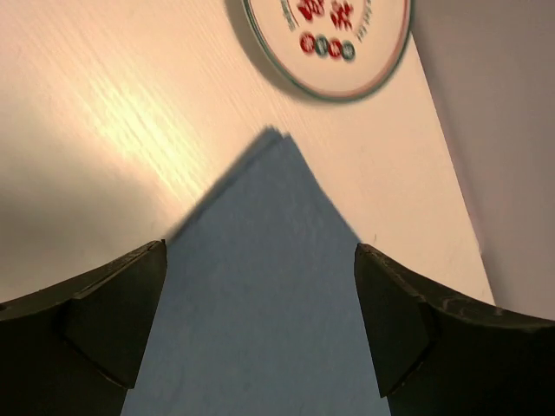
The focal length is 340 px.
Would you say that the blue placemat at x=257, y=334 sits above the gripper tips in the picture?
No.
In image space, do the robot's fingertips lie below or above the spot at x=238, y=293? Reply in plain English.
In the photo, the robot's fingertips are above the spot at x=238, y=293.
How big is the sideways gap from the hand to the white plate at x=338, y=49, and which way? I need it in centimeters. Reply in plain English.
The left/right displacement of the white plate at x=338, y=49 relative to the tool tip is 7.0 cm to the right.
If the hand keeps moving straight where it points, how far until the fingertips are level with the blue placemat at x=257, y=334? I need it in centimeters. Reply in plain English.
Only counting the approach direction, the blue placemat at x=257, y=334 is forward of the fingertip plane by 3.8 cm.
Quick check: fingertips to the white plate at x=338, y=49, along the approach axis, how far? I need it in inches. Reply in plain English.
Ignoring sideways offset, the white plate at x=338, y=49 is ahead of the fingertips along the tool axis by 9.9 in.
